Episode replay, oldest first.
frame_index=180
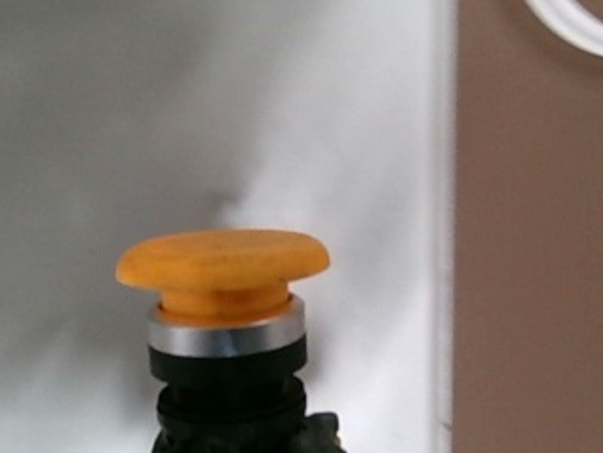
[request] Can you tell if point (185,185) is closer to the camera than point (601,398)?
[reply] yes
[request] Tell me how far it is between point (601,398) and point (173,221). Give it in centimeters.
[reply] 34.8
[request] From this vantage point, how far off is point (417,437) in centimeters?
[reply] 20.7
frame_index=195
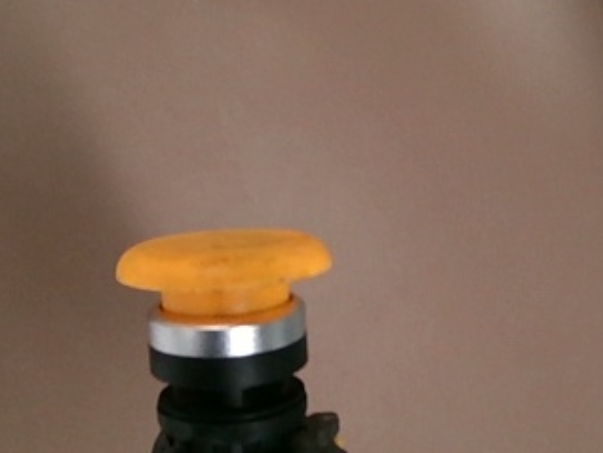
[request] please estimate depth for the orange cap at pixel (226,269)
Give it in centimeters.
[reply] 13.2
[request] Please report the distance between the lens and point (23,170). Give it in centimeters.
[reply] 41.2
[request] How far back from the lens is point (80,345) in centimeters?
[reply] 42.0
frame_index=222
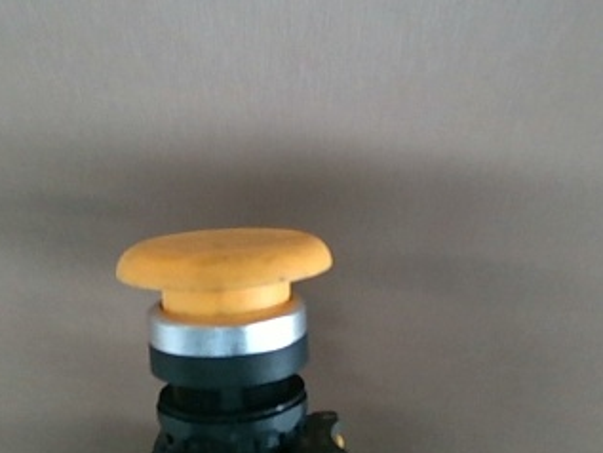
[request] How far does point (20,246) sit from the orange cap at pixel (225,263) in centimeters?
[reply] 8.2
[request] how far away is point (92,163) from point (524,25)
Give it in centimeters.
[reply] 11.2
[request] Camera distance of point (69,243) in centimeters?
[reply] 18.9
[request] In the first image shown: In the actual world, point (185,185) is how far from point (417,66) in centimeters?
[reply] 7.1
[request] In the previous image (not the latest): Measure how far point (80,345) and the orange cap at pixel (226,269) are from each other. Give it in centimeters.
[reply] 31.5
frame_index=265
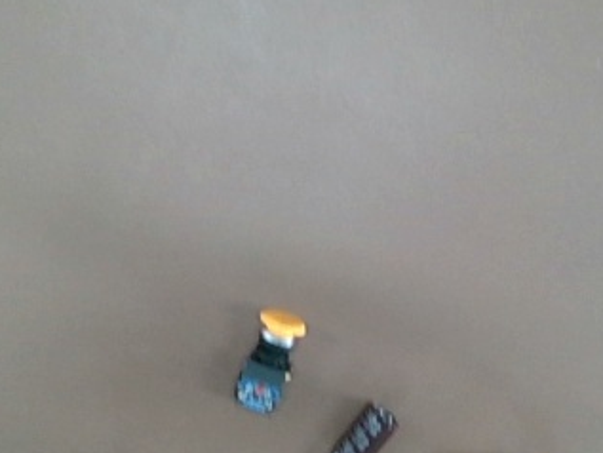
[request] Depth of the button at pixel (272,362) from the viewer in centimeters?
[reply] 60.0
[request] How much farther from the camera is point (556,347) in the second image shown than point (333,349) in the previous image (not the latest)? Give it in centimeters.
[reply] 27.3
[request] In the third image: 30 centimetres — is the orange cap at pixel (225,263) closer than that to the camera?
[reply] yes
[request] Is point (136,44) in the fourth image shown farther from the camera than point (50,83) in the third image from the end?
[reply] yes
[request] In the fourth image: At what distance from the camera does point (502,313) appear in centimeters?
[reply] 62.5
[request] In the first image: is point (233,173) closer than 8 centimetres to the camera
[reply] no
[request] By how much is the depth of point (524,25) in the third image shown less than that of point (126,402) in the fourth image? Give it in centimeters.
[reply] 44.5
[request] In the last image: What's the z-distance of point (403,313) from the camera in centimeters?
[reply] 62.3
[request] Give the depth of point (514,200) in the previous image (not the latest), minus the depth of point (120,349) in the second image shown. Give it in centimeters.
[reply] -23.5
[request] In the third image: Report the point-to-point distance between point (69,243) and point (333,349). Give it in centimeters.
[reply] 7.5
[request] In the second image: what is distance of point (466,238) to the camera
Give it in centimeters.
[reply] 45.7
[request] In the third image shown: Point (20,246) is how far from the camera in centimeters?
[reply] 18.9
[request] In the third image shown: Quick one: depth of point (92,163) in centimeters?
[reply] 18.5
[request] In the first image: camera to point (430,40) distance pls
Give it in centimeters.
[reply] 20.2
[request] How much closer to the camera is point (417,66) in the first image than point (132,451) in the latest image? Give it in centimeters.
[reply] 42.9
